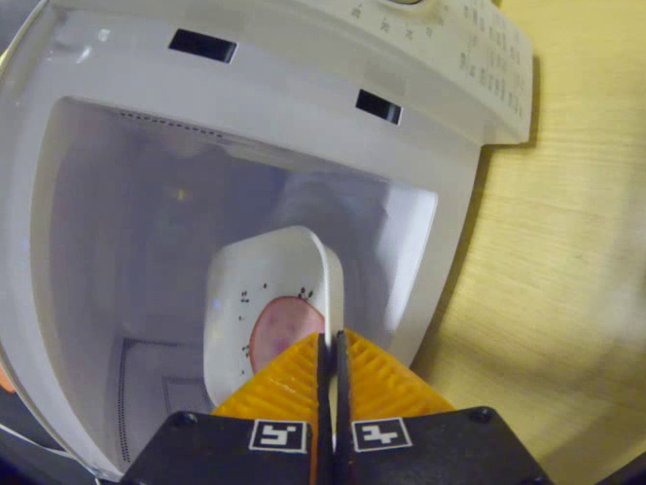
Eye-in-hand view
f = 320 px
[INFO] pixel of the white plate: (264, 293)
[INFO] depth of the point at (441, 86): 0.108 m
